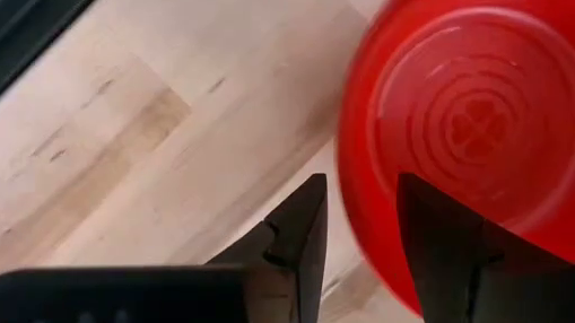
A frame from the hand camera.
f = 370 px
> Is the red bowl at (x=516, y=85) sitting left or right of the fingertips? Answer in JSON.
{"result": "right"}
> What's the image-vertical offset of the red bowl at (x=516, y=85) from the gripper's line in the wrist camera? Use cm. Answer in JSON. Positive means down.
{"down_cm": -2.3}
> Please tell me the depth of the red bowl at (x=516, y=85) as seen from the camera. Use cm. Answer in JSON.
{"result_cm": 13.3}
